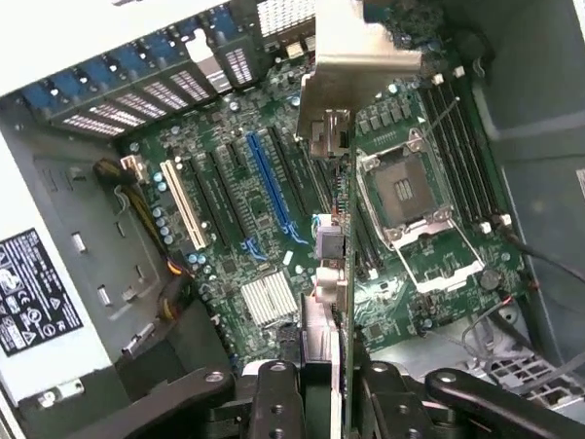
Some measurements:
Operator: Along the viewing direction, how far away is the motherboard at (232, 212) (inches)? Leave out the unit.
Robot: 14.1
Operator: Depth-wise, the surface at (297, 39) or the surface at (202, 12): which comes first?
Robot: surface at (202, 12)
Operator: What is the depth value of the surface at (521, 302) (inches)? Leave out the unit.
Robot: 15.5
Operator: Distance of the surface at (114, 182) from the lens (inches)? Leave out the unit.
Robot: 11.9
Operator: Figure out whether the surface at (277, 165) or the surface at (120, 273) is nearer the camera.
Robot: surface at (120, 273)
